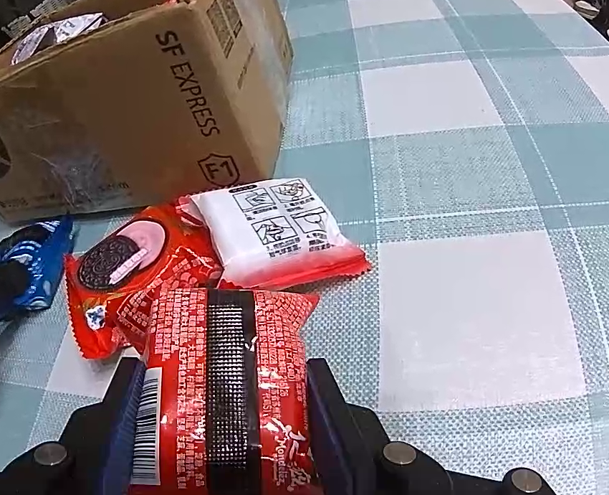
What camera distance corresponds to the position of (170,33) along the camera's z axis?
0.157 metres

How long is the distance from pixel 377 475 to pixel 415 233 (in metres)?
0.133

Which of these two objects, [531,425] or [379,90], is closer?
[531,425]

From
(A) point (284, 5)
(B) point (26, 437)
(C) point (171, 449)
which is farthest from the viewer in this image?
(A) point (284, 5)

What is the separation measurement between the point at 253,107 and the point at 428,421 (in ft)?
0.519

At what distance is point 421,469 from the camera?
7.5 centimetres

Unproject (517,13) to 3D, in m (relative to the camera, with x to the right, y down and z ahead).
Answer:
(0.196, -0.201, 0.315)

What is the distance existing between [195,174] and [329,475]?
0.169 m

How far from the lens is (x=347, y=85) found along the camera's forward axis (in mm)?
286

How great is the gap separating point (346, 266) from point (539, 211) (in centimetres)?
9.8

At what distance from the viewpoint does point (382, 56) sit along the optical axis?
303 millimetres

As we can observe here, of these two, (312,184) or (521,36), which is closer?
(312,184)

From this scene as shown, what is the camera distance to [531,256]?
0.567 ft

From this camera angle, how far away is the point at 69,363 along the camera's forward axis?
186 millimetres

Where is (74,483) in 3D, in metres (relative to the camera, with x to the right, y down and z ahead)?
(-0.041, 0.044, 0.064)

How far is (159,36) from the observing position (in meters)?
0.158

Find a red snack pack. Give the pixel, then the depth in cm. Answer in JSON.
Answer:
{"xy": [224, 399], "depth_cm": 10.6}

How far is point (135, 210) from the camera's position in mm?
249
